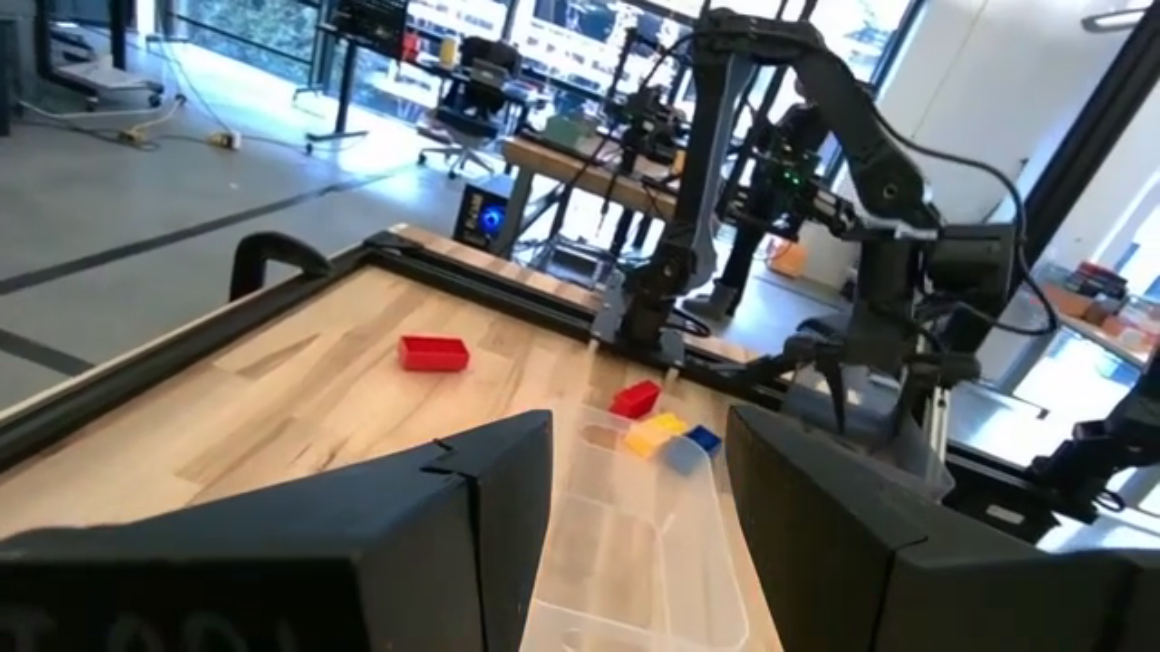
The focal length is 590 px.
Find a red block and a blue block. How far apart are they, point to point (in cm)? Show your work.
Red block: pixel (428, 354), depth: about 58.3 cm
Blue block: pixel (702, 435), depth: about 60.6 cm
Offset in the image plane: about 28.9 cm
Depth offset = 60.6 - 58.3 = 2.3 cm
Straight-line distance = sqrt(offset in the image plane^2 + depth offset^2) = sqrt(28.9^2 + 2.3^2) = 29.0 cm
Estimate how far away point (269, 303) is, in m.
0.584
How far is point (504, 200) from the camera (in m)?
2.672
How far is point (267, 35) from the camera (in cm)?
435.5
